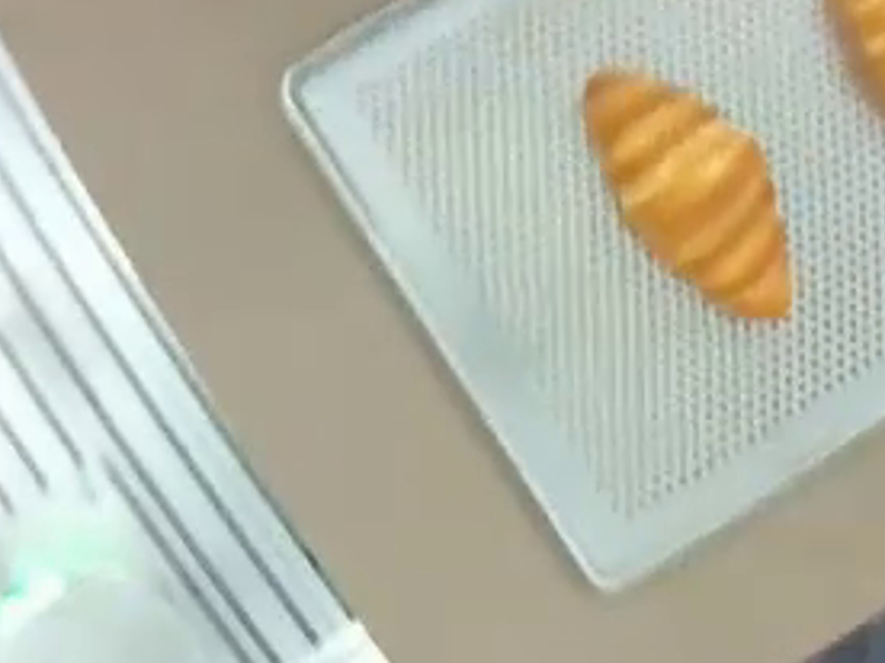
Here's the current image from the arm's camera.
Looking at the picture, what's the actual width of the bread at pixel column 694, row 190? 6.9 cm
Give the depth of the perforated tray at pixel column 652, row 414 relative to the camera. 57.8 cm
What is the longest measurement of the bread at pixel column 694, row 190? 12.4 cm
